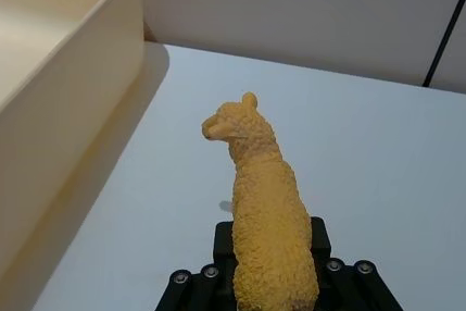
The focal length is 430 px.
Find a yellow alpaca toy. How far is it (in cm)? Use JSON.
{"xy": [276, 287], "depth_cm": 14.1}
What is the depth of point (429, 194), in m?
0.24
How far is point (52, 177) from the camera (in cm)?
19.8
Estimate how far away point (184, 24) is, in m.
0.32
